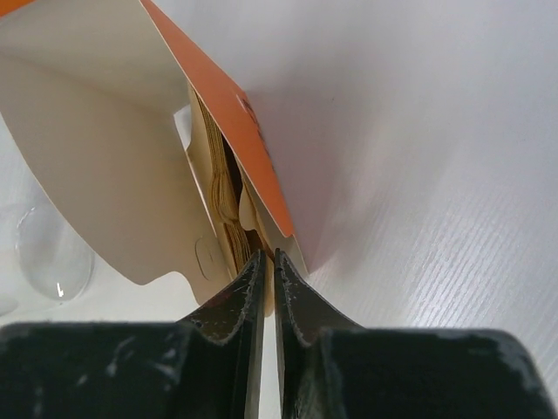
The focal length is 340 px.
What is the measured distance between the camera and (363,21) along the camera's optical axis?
194 mm

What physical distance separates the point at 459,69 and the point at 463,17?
0.088 ft

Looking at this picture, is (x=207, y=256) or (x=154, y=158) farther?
(x=207, y=256)

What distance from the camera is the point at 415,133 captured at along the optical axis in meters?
0.19

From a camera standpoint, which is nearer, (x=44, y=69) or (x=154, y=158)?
(x=44, y=69)

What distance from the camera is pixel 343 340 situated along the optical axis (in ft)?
0.11

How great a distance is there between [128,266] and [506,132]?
19.7 cm

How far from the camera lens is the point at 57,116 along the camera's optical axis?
0.394 feet

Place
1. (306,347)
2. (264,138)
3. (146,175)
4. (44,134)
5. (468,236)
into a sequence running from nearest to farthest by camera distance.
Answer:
(306,347) → (44,134) → (146,175) → (468,236) → (264,138)

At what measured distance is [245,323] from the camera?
75mm

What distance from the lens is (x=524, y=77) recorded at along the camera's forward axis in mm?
173

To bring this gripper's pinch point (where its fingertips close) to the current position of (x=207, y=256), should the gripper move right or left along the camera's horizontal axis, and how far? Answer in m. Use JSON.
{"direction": "left", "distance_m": 0.038}

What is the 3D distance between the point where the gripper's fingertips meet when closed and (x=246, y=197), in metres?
0.03

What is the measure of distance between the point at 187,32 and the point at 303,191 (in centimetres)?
13.3

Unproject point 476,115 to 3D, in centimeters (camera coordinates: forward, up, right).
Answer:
(18.1, 5.2, 10.6)

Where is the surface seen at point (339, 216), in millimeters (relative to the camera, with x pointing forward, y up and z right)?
(208, -3, 37)

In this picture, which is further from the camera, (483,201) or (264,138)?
(264,138)

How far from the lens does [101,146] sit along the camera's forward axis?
139mm

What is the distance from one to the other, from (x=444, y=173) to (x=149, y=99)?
0.16m

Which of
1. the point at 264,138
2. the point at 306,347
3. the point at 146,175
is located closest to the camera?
the point at 306,347

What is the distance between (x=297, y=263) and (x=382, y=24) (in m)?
0.15

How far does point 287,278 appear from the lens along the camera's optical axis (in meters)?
0.11

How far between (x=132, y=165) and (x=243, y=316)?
10.7cm

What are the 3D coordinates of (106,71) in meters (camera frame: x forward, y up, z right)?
(0.137, 0.057, -0.070)

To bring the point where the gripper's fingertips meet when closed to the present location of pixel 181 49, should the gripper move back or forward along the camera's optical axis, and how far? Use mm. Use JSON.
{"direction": "back", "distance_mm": 31}

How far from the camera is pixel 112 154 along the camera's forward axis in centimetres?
14.5

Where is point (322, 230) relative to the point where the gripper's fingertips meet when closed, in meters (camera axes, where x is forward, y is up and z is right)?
(0.064, 0.009, 0.031)
